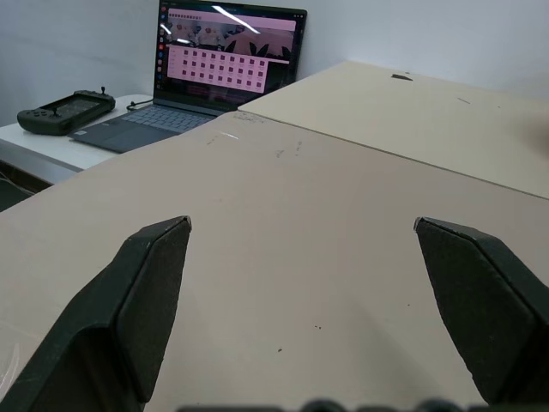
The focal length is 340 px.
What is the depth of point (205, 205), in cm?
20.2
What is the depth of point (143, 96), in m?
0.806
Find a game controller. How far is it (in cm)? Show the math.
Location: (64, 111)
Edge pixels: (25, 129), (113, 98)
Span in pixels = √((113 − 25)² + (129 − 98)²) = 93 px
True span ≈ 17.8 cm
Distance = focal length × true span ÷ span in pixels = 340 × 17.8 ÷ 93 = 65.1 cm
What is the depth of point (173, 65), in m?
0.750
